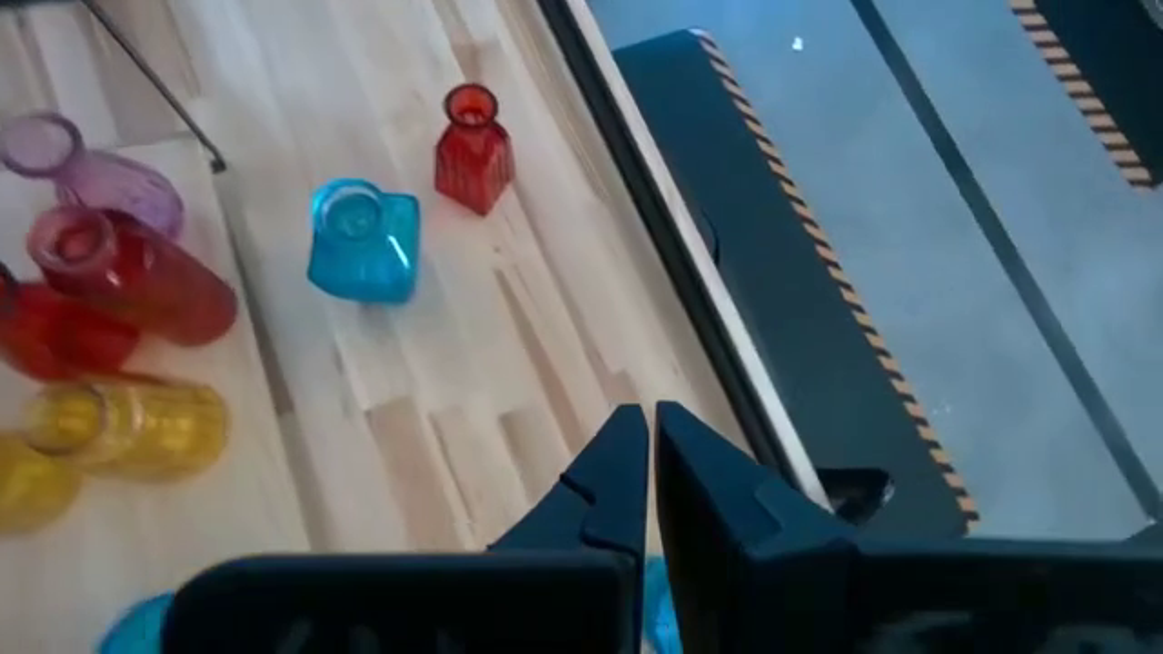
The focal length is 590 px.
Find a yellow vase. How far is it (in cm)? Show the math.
Position in the image: (135, 429)
Endpoints: (28, 431), (226, 431)
Size in pixels = 226 - 28 = 198 px
Physical size ≈ 10.6 cm
Depth = focal length · physical size / size in pixels = 590 · 10.6 / 198 = 31.6 cm
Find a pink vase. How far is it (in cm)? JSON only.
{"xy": [102, 180], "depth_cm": 33.6}
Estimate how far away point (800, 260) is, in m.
1.51
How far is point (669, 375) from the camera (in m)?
0.50
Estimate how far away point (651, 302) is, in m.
0.51
